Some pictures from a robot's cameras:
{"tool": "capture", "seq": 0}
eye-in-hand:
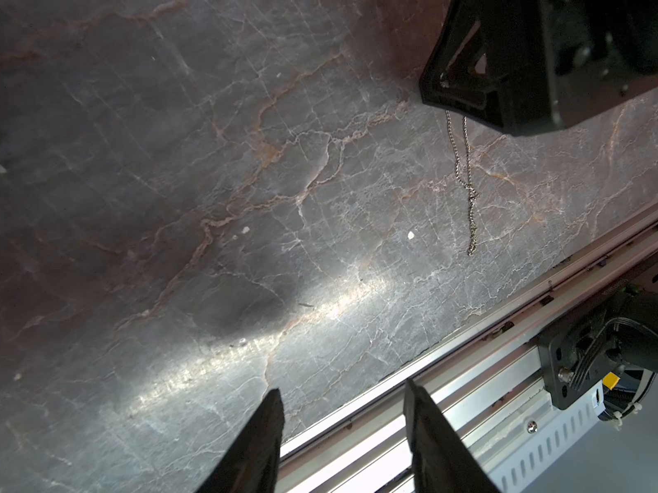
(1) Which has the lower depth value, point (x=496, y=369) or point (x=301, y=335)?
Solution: Point (x=301, y=335)
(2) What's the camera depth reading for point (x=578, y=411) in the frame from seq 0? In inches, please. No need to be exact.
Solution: Around 10 inches
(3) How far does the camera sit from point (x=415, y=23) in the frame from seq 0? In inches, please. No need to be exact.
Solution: Around 6 inches
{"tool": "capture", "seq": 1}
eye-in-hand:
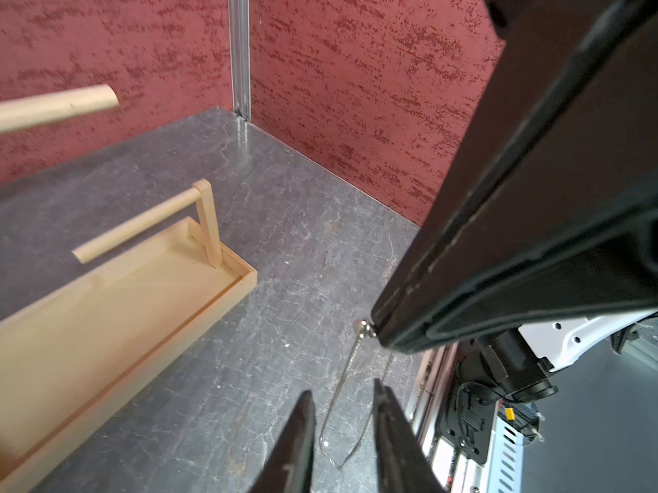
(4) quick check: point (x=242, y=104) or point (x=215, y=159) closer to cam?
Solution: Point (x=215, y=159)
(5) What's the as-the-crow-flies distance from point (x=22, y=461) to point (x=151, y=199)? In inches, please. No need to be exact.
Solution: Around 14 inches
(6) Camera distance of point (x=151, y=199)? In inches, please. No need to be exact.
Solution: Around 21 inches
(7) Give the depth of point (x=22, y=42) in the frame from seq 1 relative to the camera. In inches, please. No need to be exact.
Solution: Around 17 inches
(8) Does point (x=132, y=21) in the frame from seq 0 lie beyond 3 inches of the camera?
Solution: Yes
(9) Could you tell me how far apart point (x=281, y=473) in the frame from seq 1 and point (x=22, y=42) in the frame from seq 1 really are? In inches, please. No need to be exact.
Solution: Around 25 inches
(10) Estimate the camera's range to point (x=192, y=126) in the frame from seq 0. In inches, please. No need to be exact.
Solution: Around 5 inches
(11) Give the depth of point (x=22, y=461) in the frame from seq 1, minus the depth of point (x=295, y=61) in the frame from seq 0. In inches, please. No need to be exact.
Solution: 5 inches
